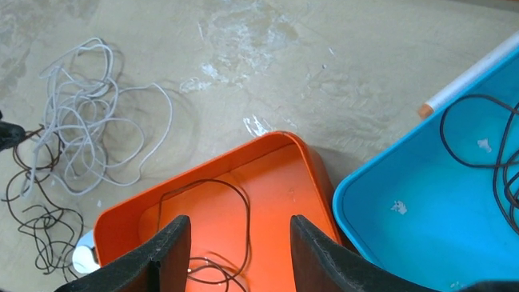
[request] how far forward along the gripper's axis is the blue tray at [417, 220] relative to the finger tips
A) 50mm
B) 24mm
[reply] A) 50mm
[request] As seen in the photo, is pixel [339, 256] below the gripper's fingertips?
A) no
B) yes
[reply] B) yes
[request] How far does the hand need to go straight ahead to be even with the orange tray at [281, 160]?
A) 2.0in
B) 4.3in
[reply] B) 4.3in
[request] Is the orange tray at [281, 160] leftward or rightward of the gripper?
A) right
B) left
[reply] A) right
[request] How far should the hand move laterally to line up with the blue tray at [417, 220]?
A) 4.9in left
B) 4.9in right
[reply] B) 4.9in right
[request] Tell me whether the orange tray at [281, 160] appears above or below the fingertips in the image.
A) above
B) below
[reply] A) above
